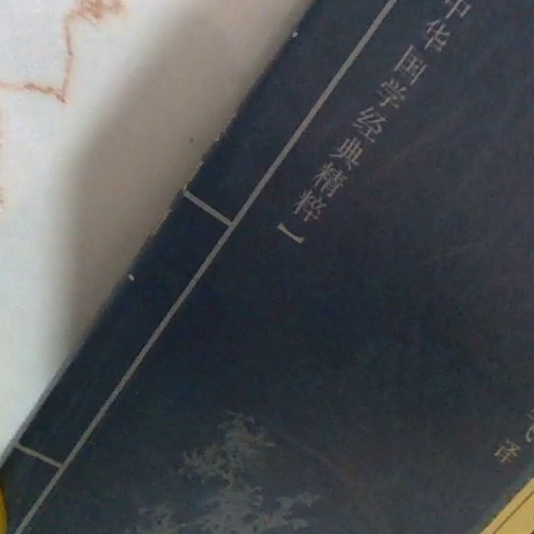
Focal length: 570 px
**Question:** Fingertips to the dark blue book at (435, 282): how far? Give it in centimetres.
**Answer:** 4.3 cm

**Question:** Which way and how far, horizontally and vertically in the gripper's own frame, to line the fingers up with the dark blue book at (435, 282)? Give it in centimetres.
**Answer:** 2.6 cm to the right and 3.1 cm up

